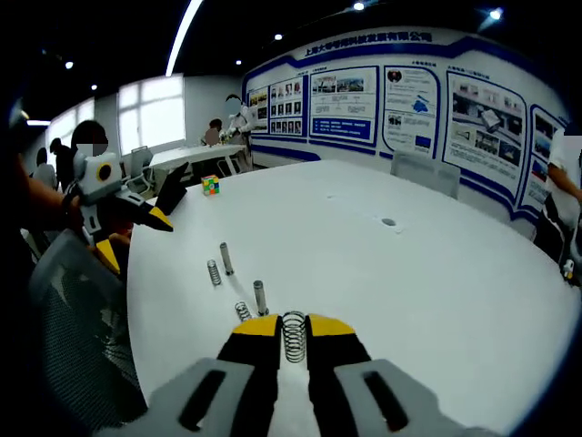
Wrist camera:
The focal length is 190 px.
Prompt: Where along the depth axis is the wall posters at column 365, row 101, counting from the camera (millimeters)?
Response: 1878 millimeters

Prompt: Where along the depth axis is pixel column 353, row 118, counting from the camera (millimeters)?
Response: 2116 millimeters

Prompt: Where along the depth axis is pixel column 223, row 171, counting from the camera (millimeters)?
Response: 2317 millimeters

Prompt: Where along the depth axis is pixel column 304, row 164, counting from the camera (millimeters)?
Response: 1072 millimeters

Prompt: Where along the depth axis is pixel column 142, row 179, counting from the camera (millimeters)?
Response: 1885 millimeters

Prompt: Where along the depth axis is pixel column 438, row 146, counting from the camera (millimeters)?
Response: 1443 millimeters

